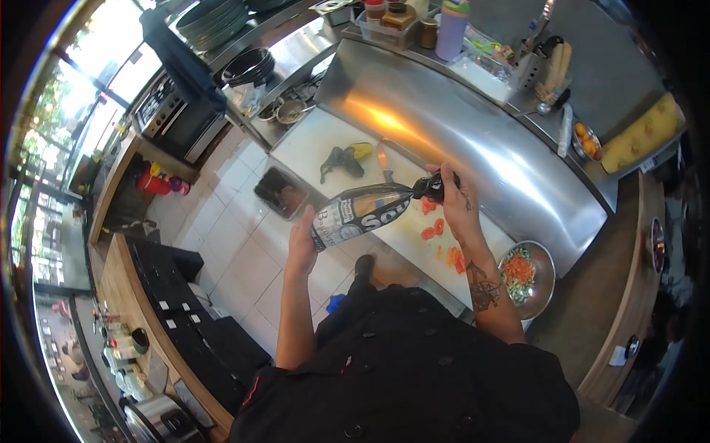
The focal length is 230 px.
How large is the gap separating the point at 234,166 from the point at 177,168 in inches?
23.00

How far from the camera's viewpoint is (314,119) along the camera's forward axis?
847 millimetres

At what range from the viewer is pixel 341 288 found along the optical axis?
1.513 metres

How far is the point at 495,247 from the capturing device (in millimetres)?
635

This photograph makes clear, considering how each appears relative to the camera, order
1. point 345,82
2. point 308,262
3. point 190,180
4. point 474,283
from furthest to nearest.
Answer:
1. point 190,180
2. point 345,82
3. point 308,262
4. point 474,283

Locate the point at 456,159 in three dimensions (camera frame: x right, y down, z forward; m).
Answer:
(0.606, -0.385, 1.203)

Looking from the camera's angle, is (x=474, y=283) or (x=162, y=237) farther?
(x=162, y=237)

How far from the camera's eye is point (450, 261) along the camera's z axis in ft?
2.191

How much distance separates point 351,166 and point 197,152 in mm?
1866

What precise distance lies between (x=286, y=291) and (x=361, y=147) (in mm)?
541

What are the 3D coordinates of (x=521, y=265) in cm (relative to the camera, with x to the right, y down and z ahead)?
(53.9, 13.2, 57.5)

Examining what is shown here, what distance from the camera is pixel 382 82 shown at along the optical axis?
765 mm

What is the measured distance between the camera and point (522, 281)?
1.929ft

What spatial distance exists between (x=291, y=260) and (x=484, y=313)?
0.403 meters

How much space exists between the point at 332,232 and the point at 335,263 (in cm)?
114.7

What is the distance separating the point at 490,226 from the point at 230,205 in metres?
1.876

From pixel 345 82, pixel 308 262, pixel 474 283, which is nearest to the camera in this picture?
pixel 474 283

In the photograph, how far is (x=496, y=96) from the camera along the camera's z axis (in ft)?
1.585

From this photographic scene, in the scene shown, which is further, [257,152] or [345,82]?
[257,152]

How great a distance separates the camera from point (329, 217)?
1.449 ft

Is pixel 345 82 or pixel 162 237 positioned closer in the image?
pixel 345 82

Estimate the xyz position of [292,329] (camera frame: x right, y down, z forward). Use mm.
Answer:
(-123, 214, 418)

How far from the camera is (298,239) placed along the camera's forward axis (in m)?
0.454
